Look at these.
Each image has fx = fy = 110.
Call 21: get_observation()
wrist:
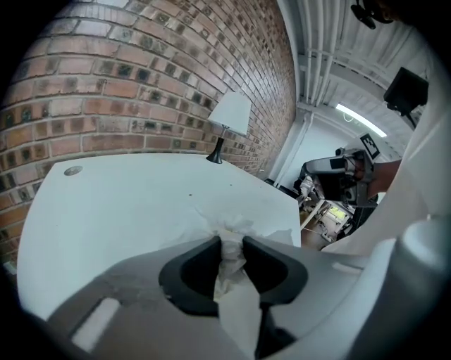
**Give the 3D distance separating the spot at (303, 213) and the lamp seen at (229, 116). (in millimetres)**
2806

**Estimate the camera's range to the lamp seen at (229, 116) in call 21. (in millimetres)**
426

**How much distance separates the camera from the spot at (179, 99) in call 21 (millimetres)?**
361

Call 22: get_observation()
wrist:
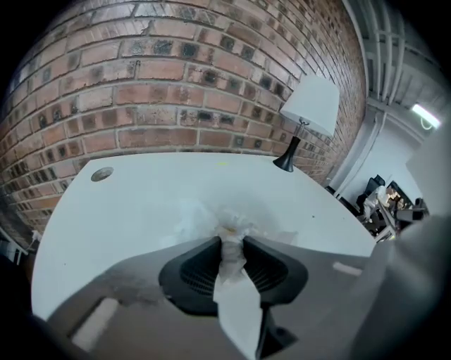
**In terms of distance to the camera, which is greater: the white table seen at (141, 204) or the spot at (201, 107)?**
spot at (201, 107)

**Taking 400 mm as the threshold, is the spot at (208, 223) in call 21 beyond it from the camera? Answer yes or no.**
no

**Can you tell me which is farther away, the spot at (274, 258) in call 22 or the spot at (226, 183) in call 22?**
spot at (226, 183) in call 22

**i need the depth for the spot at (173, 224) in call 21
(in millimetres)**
161

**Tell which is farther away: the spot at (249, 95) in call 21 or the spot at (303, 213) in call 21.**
spot at (303, 213) in call 21

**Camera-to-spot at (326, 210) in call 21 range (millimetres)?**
2125

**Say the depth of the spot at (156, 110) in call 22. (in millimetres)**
214

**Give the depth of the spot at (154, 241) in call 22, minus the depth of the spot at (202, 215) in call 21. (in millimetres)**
-100

